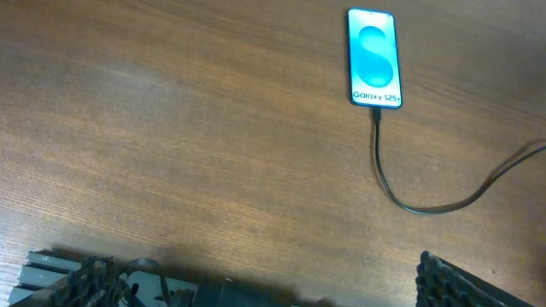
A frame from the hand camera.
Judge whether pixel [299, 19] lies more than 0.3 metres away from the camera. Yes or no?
Yes

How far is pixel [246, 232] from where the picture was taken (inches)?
14.4 inches

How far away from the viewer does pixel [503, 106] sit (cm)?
48.6 centimetres

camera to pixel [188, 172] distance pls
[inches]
14.8 inches

